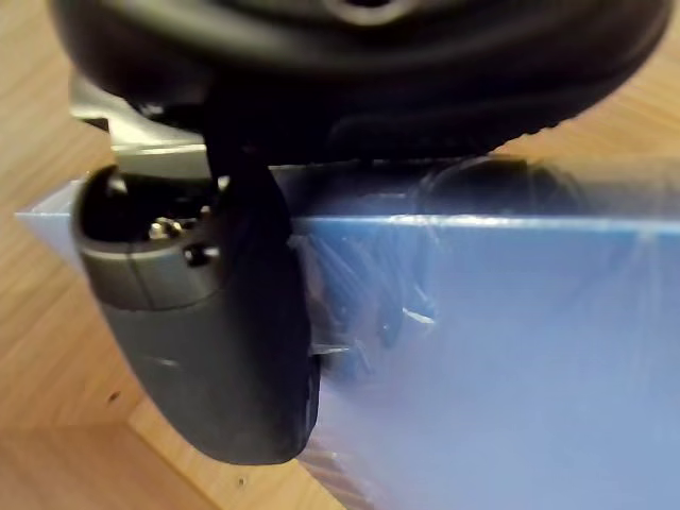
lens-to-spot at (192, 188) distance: 2.2 inches
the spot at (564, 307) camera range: 2.5 inches
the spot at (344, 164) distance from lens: 3.0 inches
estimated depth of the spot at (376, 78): 2.0 inches
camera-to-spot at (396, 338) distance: 3.2 inches
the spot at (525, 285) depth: 2.5 inches
